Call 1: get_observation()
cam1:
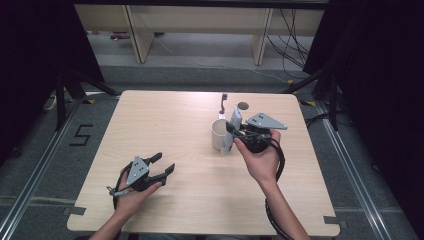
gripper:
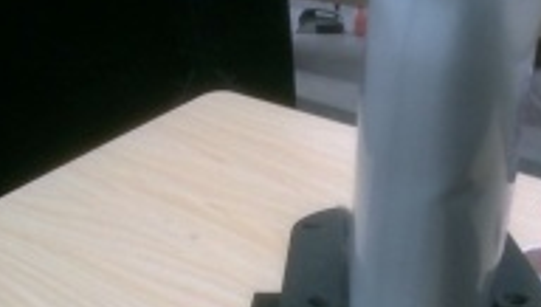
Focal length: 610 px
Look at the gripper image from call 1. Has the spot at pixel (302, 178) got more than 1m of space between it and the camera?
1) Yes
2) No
2)
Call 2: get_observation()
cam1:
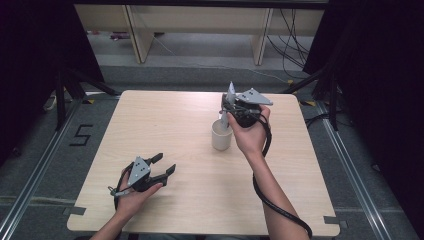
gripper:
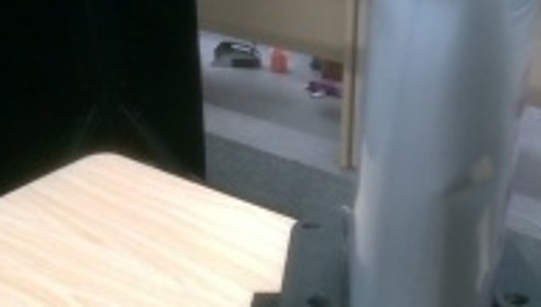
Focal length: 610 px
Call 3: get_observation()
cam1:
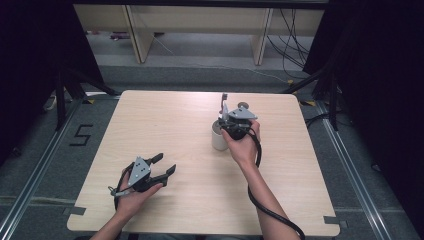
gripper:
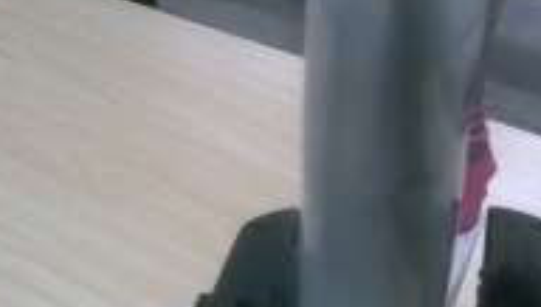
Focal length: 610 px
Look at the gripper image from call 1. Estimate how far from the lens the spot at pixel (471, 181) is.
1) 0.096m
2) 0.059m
2)
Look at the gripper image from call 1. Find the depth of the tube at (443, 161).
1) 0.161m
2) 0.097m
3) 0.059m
3)
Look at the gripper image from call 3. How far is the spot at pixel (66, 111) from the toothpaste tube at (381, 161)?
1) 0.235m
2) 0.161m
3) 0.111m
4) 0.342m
4)
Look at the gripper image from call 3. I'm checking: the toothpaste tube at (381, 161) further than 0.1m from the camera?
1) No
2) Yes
1)
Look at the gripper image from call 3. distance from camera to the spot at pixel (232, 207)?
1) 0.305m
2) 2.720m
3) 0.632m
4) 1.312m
1)
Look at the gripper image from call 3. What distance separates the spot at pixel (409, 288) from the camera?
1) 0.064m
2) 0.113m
1)
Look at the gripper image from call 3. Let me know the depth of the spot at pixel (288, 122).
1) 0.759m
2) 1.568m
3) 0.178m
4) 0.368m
4)
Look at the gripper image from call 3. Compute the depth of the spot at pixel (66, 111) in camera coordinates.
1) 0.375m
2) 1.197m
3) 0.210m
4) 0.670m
1)
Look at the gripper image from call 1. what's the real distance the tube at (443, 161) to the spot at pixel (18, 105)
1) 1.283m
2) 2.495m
1)
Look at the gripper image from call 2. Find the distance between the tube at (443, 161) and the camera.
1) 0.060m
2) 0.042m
1)
